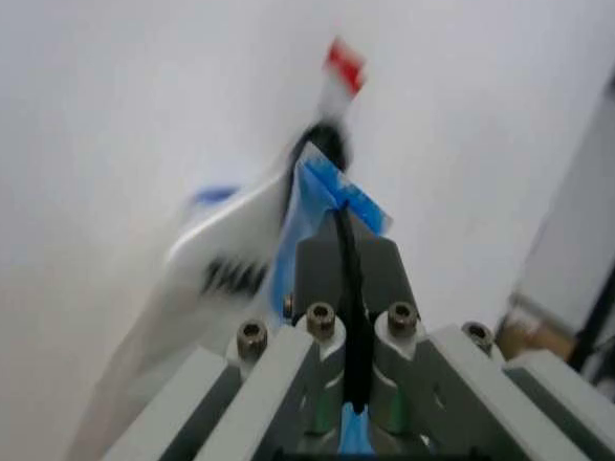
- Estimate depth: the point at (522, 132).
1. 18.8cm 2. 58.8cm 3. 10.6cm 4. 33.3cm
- 2.
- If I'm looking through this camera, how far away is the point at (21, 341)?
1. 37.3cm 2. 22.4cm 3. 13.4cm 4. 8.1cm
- 1.
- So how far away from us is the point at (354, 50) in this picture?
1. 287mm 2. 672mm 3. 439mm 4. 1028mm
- 3.
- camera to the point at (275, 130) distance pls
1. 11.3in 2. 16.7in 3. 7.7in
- 2.
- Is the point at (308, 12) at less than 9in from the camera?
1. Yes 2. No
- 2.
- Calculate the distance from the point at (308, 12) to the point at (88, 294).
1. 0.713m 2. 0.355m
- 2.
